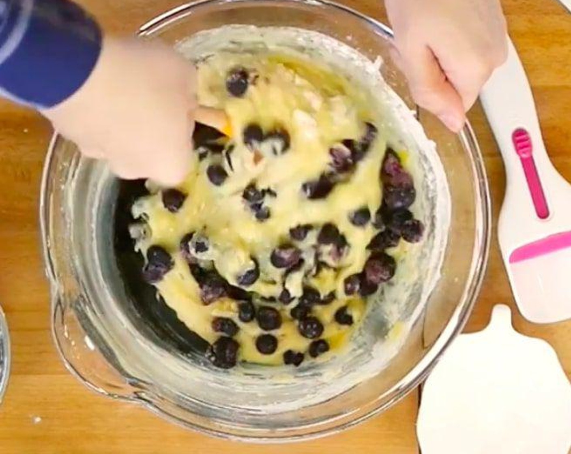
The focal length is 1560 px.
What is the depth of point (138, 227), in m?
0.771
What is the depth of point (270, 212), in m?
0.748
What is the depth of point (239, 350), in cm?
77.8
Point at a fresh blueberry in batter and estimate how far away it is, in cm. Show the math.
Location: (157, 264)
Opposite edges: (150, 283), (162, 247)
Size in pixels = sqrt((162 - 150)^2 + (283 - 247)^2) = 38 px
True size: about 1.8 cm
Depth = focal length * true size / size in pixels = 1560 * 1.8 / 38 = 73.9 cm
